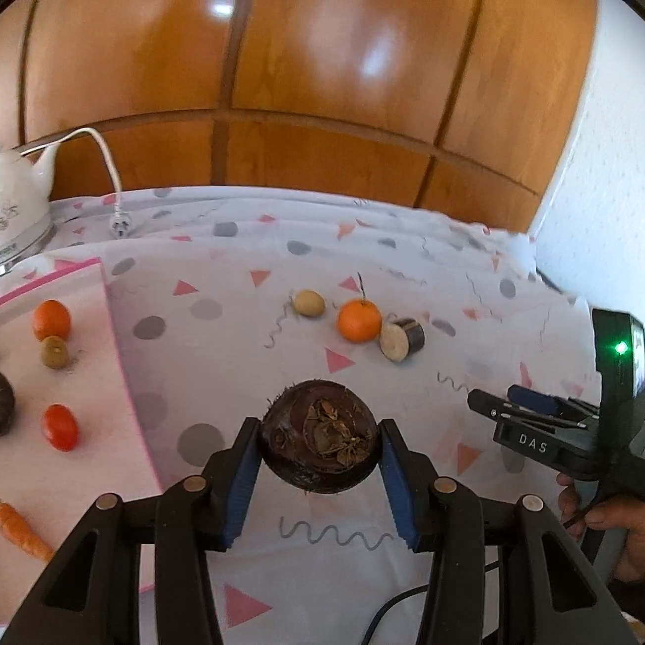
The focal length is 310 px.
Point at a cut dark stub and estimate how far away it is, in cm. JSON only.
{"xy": [319, 442], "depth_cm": 10.0}
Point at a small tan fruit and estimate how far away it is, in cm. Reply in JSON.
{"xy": [308, 303], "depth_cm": 28.5}
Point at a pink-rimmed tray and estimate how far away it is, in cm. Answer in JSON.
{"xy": [107, 442], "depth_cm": 15.7}
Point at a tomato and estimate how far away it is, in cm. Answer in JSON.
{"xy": [66, 433], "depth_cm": 13.4}
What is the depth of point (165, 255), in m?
0.311
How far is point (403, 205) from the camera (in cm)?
54.5
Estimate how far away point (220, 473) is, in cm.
7.9
